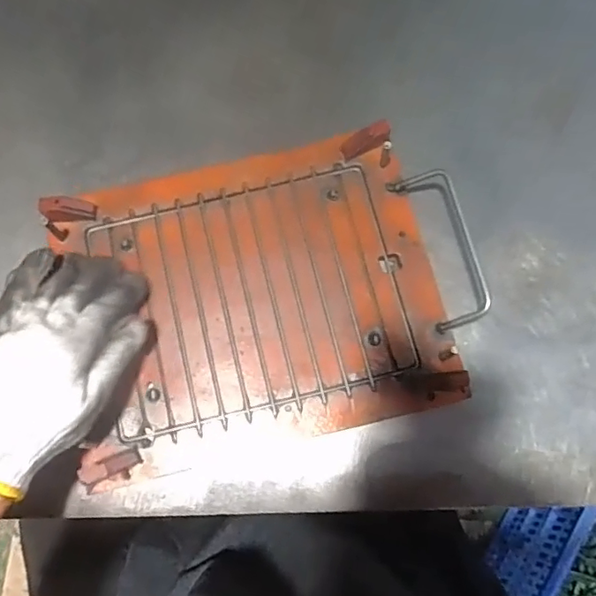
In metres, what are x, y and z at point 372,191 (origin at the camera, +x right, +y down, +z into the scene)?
(0.064, -0.091, 0.483)

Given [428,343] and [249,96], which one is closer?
[428,343]

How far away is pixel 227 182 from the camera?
488mm

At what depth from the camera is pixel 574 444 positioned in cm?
43.8

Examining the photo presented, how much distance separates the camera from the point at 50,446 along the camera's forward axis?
363mm

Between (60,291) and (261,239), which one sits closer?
(60,291)

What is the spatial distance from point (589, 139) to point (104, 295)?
441mm

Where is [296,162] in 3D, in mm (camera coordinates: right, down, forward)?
(-2, -118, 492)

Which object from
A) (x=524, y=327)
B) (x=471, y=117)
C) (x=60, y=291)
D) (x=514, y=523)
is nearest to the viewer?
(x=60, y=291)

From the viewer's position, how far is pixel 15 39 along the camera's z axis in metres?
0.532

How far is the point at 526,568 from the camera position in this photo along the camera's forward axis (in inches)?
34.63

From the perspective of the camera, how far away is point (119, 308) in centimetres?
42.2

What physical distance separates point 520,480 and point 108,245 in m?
0.384

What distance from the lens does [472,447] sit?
439 millimetres

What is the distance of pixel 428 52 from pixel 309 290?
0.879ft

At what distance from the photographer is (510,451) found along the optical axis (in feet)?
1.439

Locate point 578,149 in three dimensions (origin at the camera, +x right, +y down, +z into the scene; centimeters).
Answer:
(25.0, -13.2, 50.4)

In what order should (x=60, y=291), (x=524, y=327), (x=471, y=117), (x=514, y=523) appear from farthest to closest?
(x=514, y=523)
(x=471, y=117)
(x=524, y=327)
(x=60, y=291)

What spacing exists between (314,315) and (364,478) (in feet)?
0.441

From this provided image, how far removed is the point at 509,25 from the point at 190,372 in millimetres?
444

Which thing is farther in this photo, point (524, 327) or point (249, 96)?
point (249, 96)

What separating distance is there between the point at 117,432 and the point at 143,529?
0.755ft

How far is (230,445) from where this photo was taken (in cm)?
43.7
